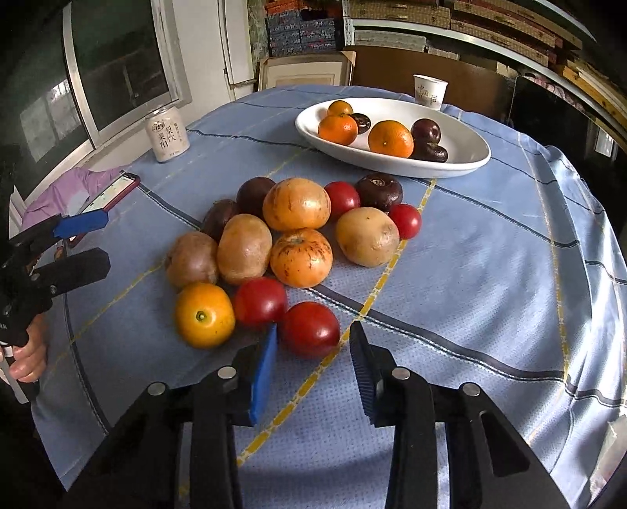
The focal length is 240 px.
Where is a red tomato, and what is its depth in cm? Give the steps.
Pixel: (312, 327)
Edges: (288, 309), (330, 351)
Size in pixels = √((330 - 288)² + (351 - 309)²) = 59 px
Actual size ≈ 3.0 cm
Distance from the camera = focal length × actual size / size in pixels = 240 × 3.0 / 59 = 12.2 cm
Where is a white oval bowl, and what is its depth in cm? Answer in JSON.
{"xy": [466, 157], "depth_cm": 24.0}
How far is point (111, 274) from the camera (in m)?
0.173
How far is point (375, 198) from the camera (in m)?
0.183
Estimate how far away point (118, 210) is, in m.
0.249
